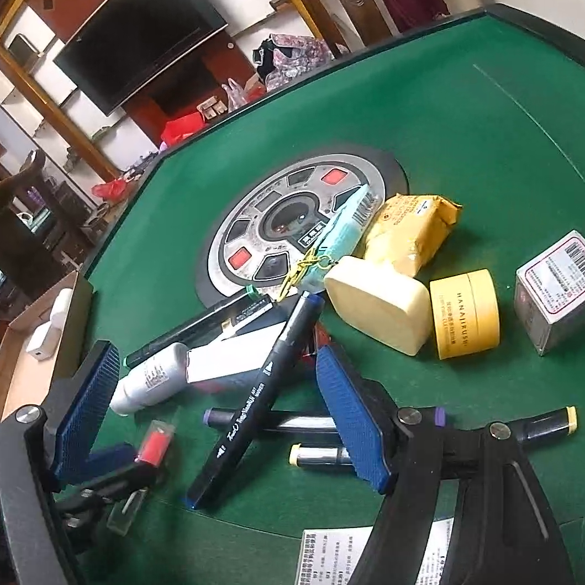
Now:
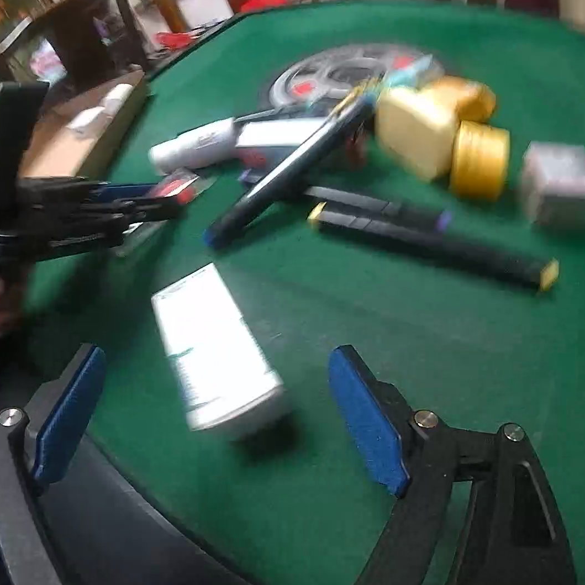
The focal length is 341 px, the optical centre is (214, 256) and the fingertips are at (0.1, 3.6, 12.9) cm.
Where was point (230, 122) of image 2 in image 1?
[173, 349]
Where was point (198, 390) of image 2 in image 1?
out of view
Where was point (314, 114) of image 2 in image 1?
[259, 309]
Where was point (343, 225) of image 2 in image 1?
[328, 464]
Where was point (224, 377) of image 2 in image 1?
out of view
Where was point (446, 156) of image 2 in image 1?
[424, 327]
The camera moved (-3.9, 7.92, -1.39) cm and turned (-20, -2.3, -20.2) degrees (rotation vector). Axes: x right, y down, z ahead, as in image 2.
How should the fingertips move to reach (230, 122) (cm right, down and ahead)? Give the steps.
In image 1: (173, 349)
Lens distortion: too large to triangulate
Depth by eye ≈ 26.1 cm
Right of the camera ≈ 1.2 cm
Down from the camera ≈ -10.9 cm
From the fingertips = (right, down, depth) − fingertips = (1.2, -10.9, 26.1) − (0.1, 3.6, 12.9) = (1.1, -14.5, 13.2) cm
Between the fingers? no
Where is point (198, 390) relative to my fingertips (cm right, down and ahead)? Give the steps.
In image 1: out of view, so can't triangulate
Depth by eye ≈ 12.4 cm
Right of the camera ≈ -0.6 cm
Down from the camera ≈ 5.2 cm
From the fingertips = (right, down, depth) − fingertips = (-0.6, 5.2, 12.4) − (0.1, 3.6, 12.9) = (-0.7, 1.6, -0.5) cm
Between the fingers? maybe
